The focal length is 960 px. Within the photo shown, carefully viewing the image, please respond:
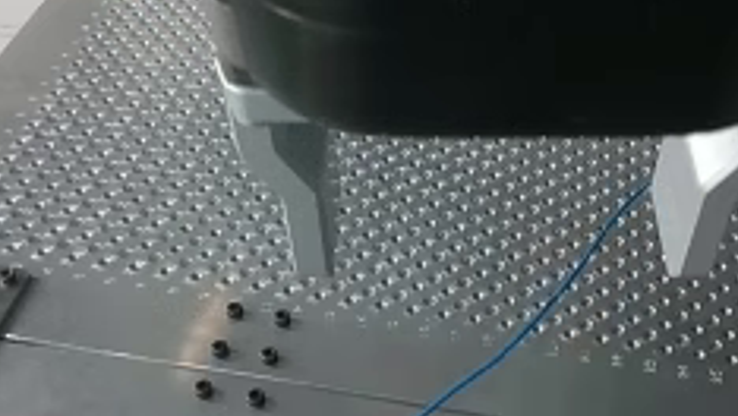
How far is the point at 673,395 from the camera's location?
0.561 metres

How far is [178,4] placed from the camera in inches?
33.45

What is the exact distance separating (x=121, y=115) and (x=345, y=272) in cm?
23.3

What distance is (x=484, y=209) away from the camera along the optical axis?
67.5 centimetres

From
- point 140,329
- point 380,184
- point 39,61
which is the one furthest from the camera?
point 39,61

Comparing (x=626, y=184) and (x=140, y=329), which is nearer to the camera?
(x=140, y=329)

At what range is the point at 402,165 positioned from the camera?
0.706m

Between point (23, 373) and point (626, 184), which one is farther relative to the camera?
point (626, 184)

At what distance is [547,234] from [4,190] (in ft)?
1.221

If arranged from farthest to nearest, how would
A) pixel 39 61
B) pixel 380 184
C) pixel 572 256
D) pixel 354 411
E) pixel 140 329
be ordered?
1. pixel 39 61
2. pixel 380 184
3. pixel 572 256
4. pixel 140 329
5. pixel 354 411

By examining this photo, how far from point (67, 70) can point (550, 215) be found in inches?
15.58

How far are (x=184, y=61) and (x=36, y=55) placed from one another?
0.379 ft

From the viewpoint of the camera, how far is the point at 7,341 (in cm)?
57.8

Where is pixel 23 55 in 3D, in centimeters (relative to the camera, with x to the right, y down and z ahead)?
(-27.4, -12.2, 78.7)

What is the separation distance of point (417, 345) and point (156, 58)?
0.355 m

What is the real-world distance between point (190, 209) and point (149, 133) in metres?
0.089

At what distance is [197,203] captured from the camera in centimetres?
66.9

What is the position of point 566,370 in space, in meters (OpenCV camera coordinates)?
(0.119, 0.098, 0.572)

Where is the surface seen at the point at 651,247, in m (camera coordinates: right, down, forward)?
(0.195, 0.027, 0.650)

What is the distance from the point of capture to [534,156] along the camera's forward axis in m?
0.719

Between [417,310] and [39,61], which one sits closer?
[417,310]

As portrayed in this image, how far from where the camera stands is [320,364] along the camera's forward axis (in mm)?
571

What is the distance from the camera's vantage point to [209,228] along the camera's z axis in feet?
2.139
